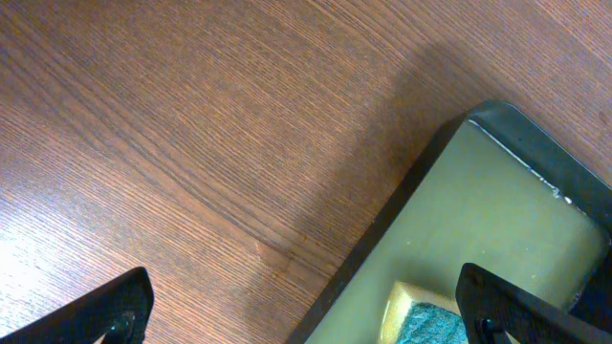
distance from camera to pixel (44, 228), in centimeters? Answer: 20.9
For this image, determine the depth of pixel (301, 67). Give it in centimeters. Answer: 22.3
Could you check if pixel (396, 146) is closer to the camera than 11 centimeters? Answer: no
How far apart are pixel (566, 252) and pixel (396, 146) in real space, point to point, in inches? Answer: 6.6
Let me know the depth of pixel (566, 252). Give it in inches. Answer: 9.9
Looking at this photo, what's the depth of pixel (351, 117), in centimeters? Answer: 22.9
